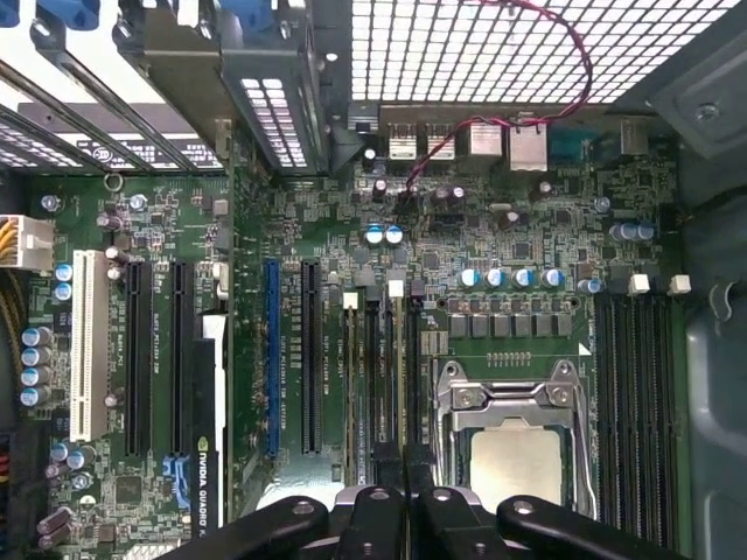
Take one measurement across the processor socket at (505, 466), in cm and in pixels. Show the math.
True span ~ 4.4 cm
Edges: (469, 466), (562, 466)
Apparent span = 562 - 469 = 93 px
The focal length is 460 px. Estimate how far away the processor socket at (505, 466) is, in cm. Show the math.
Distance from the camera = focal length * true span / apparent span = 460 * 4.4 / 93 = 21.8 cm
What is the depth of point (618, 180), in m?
0.234
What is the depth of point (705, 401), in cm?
22.5
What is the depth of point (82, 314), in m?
0.206
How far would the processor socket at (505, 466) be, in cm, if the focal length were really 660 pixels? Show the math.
Distance from the camera = focal length * true span / apparent span = 660 * 4.4 / 93 = 31.2 cm
